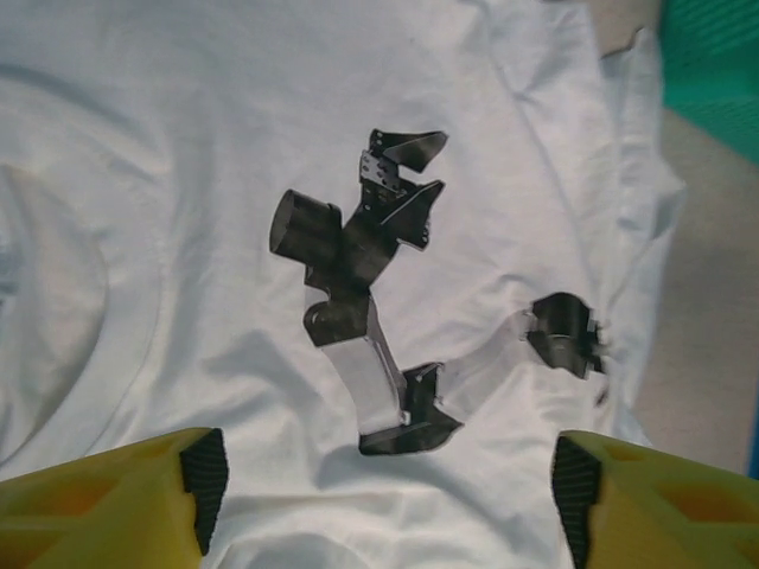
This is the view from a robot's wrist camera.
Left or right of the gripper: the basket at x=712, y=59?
right

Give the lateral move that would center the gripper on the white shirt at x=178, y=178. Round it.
left 10 cm

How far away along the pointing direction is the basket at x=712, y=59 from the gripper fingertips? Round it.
34 cm

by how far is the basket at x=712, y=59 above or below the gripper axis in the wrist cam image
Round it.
up 7 cm

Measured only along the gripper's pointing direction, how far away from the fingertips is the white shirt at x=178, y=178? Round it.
15 cm

